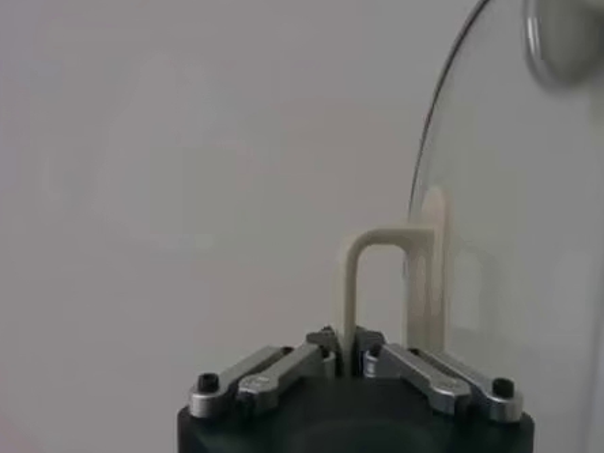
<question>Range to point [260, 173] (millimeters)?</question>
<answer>I'd say 600 mm.</answer>
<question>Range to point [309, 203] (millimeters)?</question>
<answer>I'd say 592 mm.</answer>
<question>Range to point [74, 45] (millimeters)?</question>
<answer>I'd say 624 mm.</answer>
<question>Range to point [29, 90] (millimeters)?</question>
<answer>I'd say 644 mm.</answer>
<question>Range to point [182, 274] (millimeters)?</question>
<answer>I'd say 628 mm.</answer>
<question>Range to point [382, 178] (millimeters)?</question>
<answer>I'd say 573 mm.</answer>
